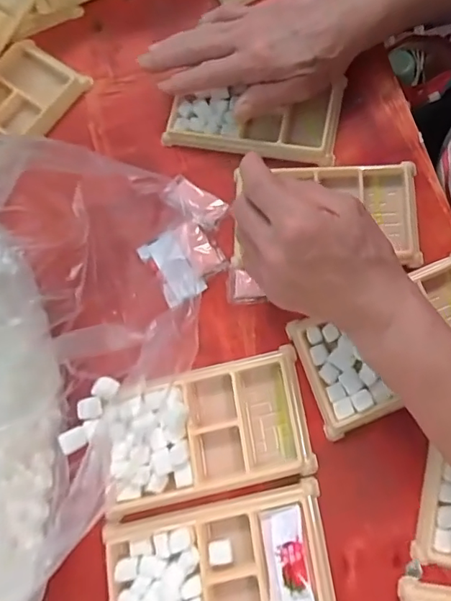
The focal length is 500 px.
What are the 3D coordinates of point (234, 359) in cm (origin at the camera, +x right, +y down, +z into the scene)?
(1.3, 3.4, 37.2)

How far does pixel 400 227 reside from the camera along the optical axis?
349 mm

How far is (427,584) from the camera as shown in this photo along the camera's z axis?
328mm

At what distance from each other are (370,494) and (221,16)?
0.355 m

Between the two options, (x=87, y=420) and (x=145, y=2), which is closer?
(x=87, y=420)

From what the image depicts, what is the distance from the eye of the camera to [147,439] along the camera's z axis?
1.222 ft

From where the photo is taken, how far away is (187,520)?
0.362 m

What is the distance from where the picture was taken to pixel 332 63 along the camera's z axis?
1.093 ft

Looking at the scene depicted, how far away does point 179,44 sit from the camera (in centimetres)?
35.9

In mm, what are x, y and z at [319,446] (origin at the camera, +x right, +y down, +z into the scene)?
(69, 91, 354)

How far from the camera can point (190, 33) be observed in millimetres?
359

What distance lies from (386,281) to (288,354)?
10.3 centimetres

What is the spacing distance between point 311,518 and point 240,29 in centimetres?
33.5

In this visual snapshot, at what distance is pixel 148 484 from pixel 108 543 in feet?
0.131

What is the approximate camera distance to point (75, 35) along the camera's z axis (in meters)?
0.438

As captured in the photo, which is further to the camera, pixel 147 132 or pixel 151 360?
pixel 147 132

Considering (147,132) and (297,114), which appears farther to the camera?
(147,132)

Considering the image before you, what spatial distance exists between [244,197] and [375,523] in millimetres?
222

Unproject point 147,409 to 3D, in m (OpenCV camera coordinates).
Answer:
(-0.044, 0.064, 0.374)

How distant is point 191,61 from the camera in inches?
13.87

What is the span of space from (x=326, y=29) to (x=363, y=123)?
79mm
